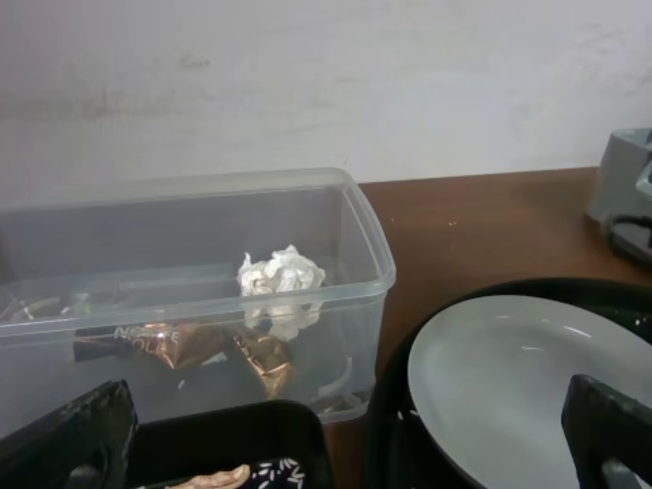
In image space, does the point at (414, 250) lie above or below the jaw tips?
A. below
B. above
B
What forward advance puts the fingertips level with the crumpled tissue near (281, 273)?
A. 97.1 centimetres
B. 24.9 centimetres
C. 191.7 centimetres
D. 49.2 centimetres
B
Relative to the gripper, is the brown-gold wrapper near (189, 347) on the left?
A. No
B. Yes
B
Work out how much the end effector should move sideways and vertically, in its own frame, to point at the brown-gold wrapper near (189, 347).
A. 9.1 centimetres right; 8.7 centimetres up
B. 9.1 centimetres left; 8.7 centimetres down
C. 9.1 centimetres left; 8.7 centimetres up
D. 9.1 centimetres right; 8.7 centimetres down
B
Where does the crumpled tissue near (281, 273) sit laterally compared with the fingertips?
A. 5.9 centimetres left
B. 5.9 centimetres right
A
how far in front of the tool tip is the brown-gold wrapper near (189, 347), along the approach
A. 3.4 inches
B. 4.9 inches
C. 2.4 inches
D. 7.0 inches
B
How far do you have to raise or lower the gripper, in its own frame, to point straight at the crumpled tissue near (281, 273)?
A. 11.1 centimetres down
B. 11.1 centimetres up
A
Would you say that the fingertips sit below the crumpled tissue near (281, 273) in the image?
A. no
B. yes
B
